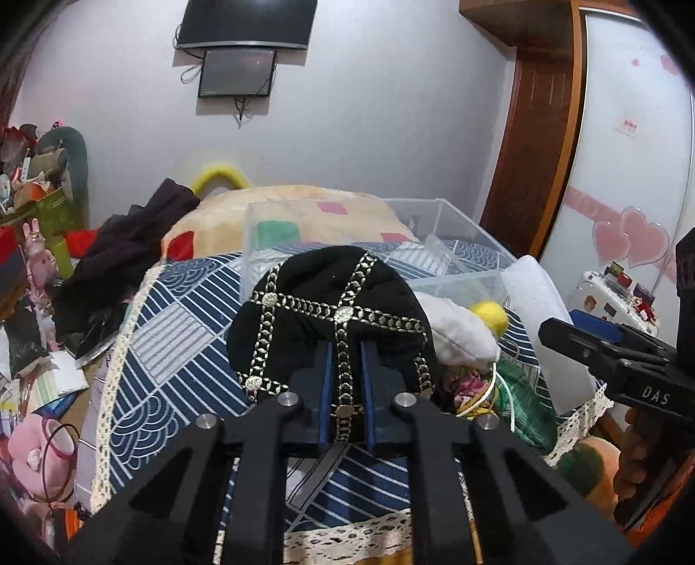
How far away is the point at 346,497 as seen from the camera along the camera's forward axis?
4.95 inches

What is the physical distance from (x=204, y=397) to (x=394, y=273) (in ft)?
0.550

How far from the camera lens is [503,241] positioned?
6.544 ft

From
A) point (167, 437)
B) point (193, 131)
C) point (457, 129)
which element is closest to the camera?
point (167, 437)

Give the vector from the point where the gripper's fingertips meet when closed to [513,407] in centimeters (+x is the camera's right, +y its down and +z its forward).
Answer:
(11.9, 5.6, 1.8)

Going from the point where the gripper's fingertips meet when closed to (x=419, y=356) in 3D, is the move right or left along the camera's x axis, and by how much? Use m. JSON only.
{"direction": "right", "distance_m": 0.037}

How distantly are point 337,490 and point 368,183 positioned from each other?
1.806 meters

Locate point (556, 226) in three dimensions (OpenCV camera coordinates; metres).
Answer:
(1.065, -0.279, 1.045)

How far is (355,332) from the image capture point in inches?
4.71

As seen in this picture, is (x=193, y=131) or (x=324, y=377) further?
(x=193, y=131)

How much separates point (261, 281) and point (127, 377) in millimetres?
174

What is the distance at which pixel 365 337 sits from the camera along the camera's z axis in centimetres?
12.1

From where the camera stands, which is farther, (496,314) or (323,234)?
(323,234)

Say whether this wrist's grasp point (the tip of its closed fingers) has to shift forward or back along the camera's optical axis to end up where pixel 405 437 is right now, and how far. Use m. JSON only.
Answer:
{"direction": "back", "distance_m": 0.064}

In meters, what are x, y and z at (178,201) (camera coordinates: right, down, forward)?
(-0.523, -0.243, 0.679)

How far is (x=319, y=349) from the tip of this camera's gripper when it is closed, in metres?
0.024

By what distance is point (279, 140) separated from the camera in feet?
4.476

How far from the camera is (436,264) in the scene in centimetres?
34.8

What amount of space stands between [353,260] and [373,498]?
0.149 metres

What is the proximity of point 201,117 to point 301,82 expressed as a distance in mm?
596

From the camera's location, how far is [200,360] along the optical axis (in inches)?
7.70

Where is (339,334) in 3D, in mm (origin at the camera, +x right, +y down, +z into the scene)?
(-4, 24, 119)

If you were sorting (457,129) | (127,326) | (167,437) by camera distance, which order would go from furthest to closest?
1. (457,129)
2. (127,326)
3. (167,437)

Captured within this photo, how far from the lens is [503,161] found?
6.095 ft

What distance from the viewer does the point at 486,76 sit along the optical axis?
4.918ft

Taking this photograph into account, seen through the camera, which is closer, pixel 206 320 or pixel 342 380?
pixel 342 380

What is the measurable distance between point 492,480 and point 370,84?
1.817 m
